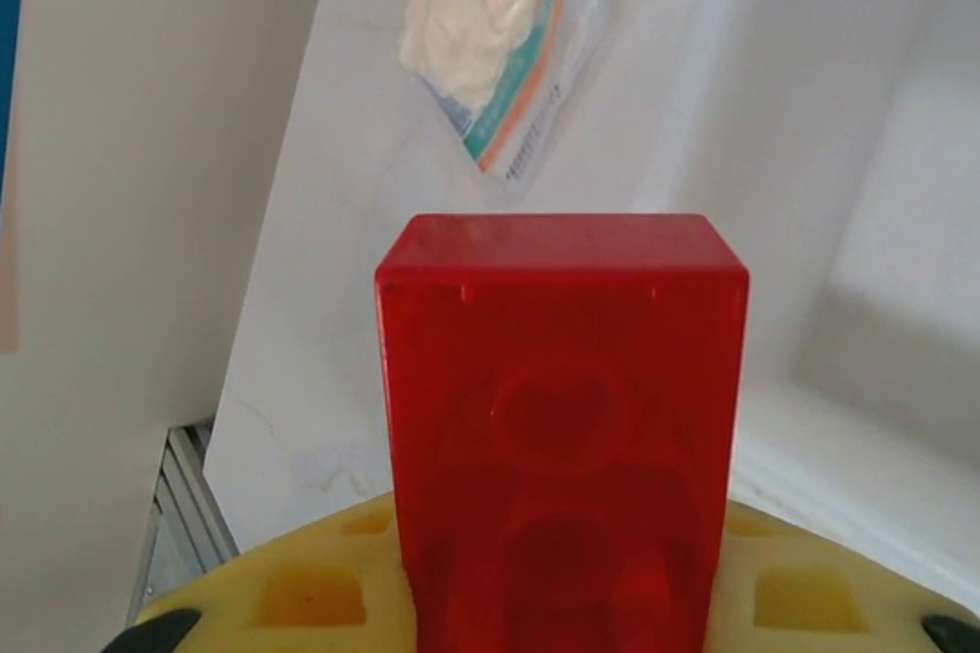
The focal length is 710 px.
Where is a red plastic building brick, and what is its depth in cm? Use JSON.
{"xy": [563, 350], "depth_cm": 6.0}
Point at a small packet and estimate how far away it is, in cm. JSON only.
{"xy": [503, 20], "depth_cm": 28.1}
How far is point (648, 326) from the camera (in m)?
0.059
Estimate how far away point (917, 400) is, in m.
0.174
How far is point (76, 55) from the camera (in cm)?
41.0
